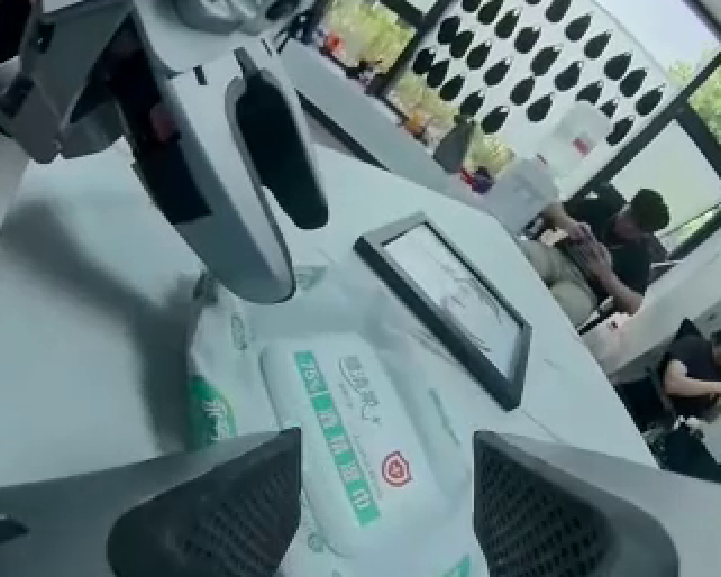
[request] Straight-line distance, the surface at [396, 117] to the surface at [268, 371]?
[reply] 264.9 centimetres.
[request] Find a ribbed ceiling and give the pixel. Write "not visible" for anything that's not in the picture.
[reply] not visible
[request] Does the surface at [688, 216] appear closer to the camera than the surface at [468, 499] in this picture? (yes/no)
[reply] No.
